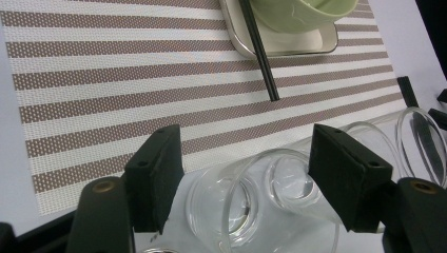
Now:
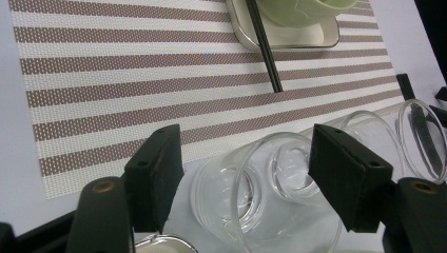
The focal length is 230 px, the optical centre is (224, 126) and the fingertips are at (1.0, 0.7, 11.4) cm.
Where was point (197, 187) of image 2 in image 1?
[193, 199]
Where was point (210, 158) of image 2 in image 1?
[206, 169]
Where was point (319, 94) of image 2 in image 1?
[318, 100]
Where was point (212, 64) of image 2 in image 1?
[208, 73]
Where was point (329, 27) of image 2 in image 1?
[327, 33]
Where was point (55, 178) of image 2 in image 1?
[48, 194]
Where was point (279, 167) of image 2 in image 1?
[277, 176]
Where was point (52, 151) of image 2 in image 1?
[45, 167]
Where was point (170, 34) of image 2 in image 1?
[165, 44]
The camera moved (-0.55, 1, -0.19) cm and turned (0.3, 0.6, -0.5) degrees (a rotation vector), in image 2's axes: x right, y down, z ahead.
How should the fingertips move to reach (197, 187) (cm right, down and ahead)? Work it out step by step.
Same point in image 1: (193, 199)
Lens distortion: small
Without the rotation = (193, 199) rotated by (-0.3, -0.6, 0.5) degrees = (190, 200)
Parallax in y = 200 − 187 = 13 px
Pixels from centre = 200 − 126 = 74 px
Depth = (focal length × move down − pixels from centre × move ahead) ÷ parallax = (230 × 1 − 74 × (-0.19)) ÷ 13 = (230 − (-14.06)) ÷ 13 = 244.06 ÷ 13 = 18.8 cm
Right of the camera = (x − centre x) × depth ÷ focal length = (197 − 224) × 18.8 ÷ 230 = -2.2 cm
Down from the camera = (y − centre y) × depth ÷ focal length = (187 − 126) × 18.8 ÷ 230 = 5.0 cm
From the fingertips = (right, down, depth) − fingertips = (-2.2, 5.0, 18.8) − (1.0, 0.7, 11.4) = (-3.2, 4.3, 7.4) cm
Between the fingers? no
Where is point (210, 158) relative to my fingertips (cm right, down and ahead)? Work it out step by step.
Same point in image 1: (206, 169)
Lens distortion: small
Without the rotation = (206, 169) rotated by (-0.3, -0.6, 0.5) degrees = (203, 170)
Parallax in y = 170 − 158 = 12 px
Pixels from centre = 170 − 126 = 44 px
Depth = (focal length × move down − pixels from centre × move ahead) ÷ parallax = (230 × 1 − 44 × (-0.19)) ÷ 12 = (230 − (-8.36)) ÷ 12 = 238.36 ÷ 12 = 19.9 cm
Right of the camera = (x − centre x) × depth ÷ focal length = (210 − 224) × 19.9 ÷ 230 = -1.2 cm
Down from the camera = (y − centre y) × depth ÷ focal length = (158 − 126) × 19.9 ÷ 230 = 2.8 cm
From the fingertips = (right, down, depth) − fingertips = (-1.2, 2.8, 19.9) − (1.0, 0.7, 11.4) = (-2.2, 2.1, 8.5) cm
Between the fingers? no
